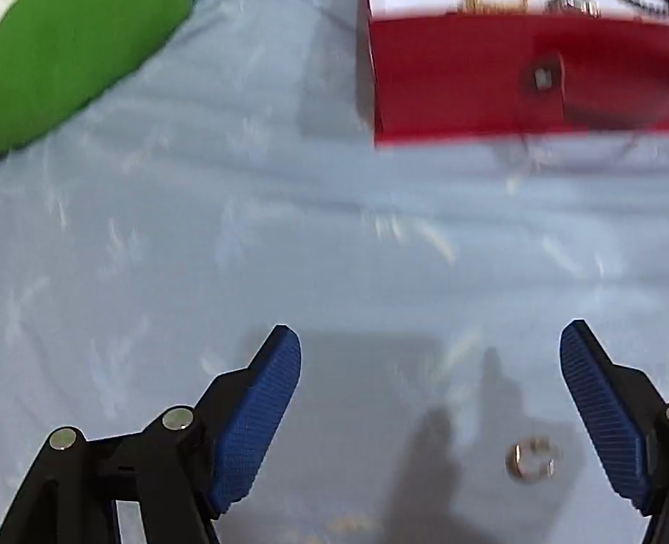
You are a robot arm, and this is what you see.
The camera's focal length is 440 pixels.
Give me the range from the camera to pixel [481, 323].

about 19.0 cm

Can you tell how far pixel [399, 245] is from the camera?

about 22.1 cm

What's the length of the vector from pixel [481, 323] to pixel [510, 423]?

about 4.8 cm

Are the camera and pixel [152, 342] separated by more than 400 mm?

no

